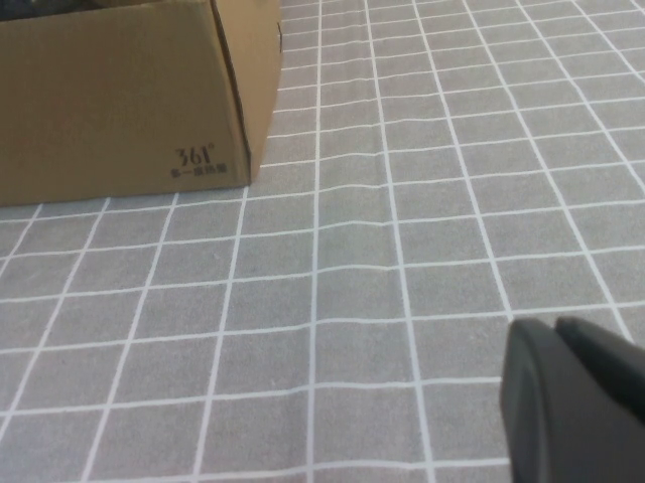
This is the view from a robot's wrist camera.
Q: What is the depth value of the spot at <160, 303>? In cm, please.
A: approximately 33.2 cm
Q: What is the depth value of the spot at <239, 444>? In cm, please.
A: approximately 25.9 cm
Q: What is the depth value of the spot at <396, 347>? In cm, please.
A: approximately 28.8 cm
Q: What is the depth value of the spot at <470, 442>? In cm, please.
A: approximately 24.7 cm
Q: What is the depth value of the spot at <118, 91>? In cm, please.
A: approximately 36.1 cm
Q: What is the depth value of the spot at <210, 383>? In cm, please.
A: approximately 28.6 cm
